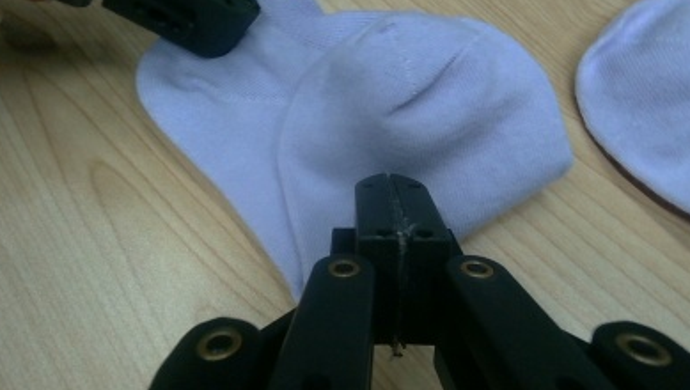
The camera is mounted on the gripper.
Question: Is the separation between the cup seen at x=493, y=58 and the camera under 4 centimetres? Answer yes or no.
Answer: Can't see any cup

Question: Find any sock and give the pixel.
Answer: x=399, y=93

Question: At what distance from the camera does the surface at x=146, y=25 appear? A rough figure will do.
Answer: 11 centimetres

